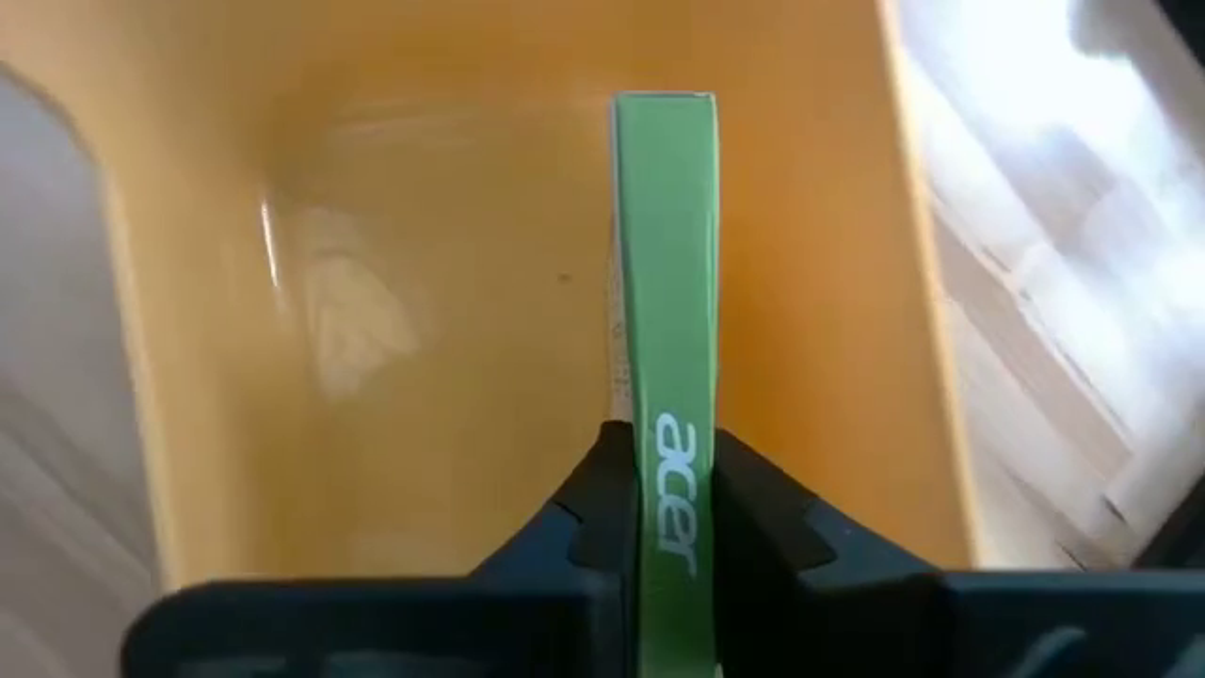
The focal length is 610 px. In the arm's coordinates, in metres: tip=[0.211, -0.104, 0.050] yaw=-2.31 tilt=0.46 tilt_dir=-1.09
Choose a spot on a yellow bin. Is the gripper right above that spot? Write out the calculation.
Yellow bin: at (208, 377)
Spot straight below the gripper: (613, 421)
Gap right in the picture ≈ -0.091 m
Gap up in the picture ≈ 0.012 m
Picture right, in the arm's axes = (cos(yaw), sin(yaw)) = (cos(-2.31), sin(-2.31)) = (-0.674, -0.739)
Picture up, in the arm's axes = (-sin(yaw), cos(yaw)) = (0.739, -0.674)
Move = gap right × picture right + gap up × picture up = -0.091 × (-0.674, -0.739) + 0.012 × (0.739, -0.674) = (0.070, 0.059) m
Target = tip + move = (0.211, -0.104) + (0.070, 0.059) = (0.281, -0.045) m
Length of the move = √(0.070² + 0.059²) = 0.092 m
Lined up (within 0.02 m)? 0.092 ≥ 0.02, so no
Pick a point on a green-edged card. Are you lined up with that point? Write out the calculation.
Green-edged card: at (663, 264)
Spot straight below the gripper: (613, 421)
Gap right in the picture ≈ -0.011 m, ignoring height (the point only appears right of the landing spot because of the viewpoint)
Gap up in the picture ≈ 0.025 m
Picture right, in the arm's axes = (cos(yaw), sin(yaw)) = (cos(-2.31), sin(-2.31)) = (-0.674, -0.739)
Picture up, in the arm's axes = (-sin(yaw), cos(yaw)) = (0.739, -0.674)
Move = gap right × picture right + gap up × picture up = -0.011 × (-0.674, -0.739) + 0.025 × (0.739, -0.674) = (0.026, -0.009) m
Target = tip + move = (0.211, -0.104) + (0.026, -0.009) = (0.237, -0.113) m
Length of the move = √(0.026² + (-0.009)²) = 0.028 m
Lined up (within 0.02 m)? 0.028 ≥ 0.02, so no
